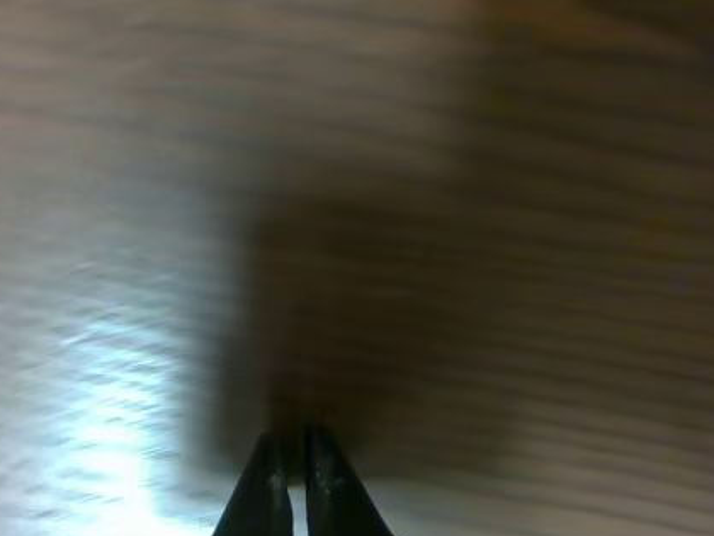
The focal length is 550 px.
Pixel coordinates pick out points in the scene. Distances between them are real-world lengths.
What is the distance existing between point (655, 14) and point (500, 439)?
0.07 metres

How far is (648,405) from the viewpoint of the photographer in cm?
10.2

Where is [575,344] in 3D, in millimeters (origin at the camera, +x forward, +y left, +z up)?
(99, -36, -13)

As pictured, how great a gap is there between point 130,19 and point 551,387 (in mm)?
93

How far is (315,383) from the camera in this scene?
0.314ft

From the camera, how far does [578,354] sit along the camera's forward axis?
0.325 feet

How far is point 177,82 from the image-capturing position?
86 mm

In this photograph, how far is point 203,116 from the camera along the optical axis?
0.286 feet

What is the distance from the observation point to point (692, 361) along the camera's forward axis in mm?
101

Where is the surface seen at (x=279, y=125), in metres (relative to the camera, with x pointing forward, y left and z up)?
(0.089, 0.013, 0.023)

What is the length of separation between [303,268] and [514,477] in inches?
2.08

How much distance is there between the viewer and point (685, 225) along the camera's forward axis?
97 millimetres

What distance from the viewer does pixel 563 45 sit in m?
0.09

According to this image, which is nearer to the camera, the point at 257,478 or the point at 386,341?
the point at 257,478

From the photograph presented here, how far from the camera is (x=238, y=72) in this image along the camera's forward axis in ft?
0.28

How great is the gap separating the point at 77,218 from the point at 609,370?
0.09m

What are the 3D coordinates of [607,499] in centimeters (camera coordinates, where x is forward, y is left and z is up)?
(10.4, -4.4, -4.1)

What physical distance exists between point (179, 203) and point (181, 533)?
61 millimetres

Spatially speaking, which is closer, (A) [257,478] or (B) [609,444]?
(A) [257,478]
